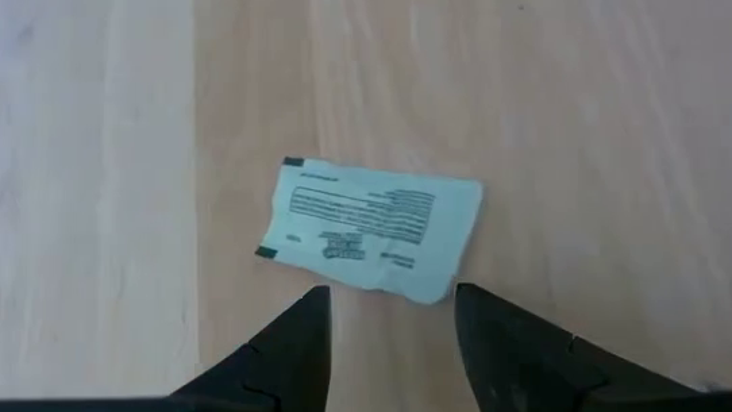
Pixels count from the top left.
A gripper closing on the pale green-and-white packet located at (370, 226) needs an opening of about 3 cm.
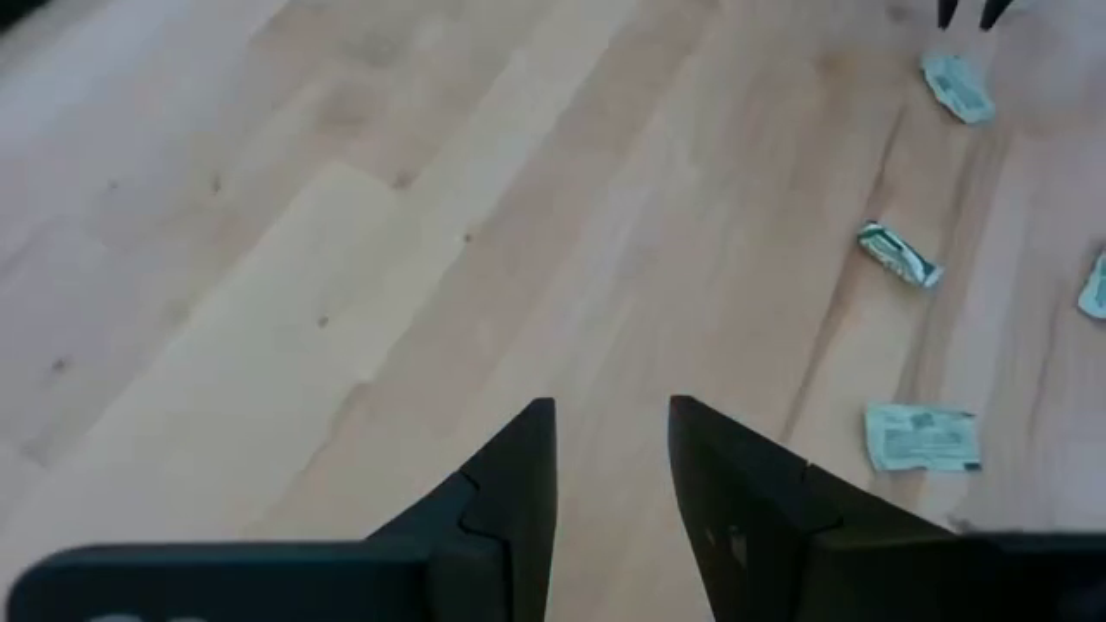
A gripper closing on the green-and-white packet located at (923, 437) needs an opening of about 3 cm.
